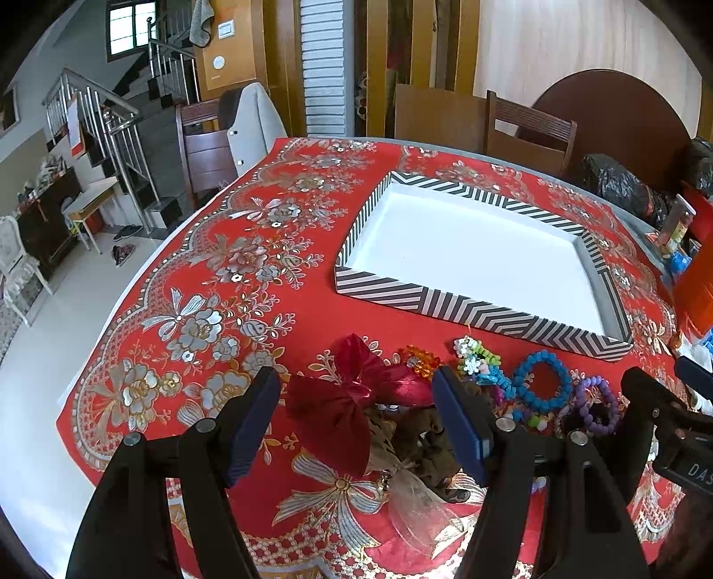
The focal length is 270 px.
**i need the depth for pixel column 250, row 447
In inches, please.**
about 3 inches

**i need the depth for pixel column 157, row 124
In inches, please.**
about 58 inches

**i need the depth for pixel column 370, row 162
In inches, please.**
about 19 inches

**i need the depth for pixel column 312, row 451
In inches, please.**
about 5 inches

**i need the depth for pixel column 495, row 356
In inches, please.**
about 8 inches

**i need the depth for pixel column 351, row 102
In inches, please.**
about 39 inches

